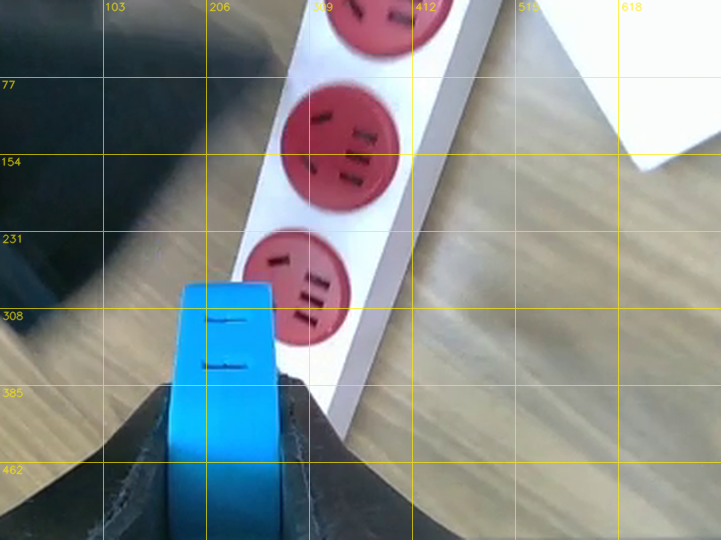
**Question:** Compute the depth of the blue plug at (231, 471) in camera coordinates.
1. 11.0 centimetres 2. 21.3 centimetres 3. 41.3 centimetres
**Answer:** 1

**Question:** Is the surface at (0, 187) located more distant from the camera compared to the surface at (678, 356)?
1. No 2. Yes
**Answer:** 1

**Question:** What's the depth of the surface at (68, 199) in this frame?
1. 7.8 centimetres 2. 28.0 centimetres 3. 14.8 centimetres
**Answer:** 3

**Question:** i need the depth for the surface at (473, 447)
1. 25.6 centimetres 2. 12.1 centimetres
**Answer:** 1

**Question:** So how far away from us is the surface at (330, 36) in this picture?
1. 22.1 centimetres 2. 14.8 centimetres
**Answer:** 1

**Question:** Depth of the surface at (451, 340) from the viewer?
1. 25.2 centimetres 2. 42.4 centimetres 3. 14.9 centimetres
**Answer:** 1

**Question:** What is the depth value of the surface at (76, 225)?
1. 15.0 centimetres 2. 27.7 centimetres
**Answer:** 1

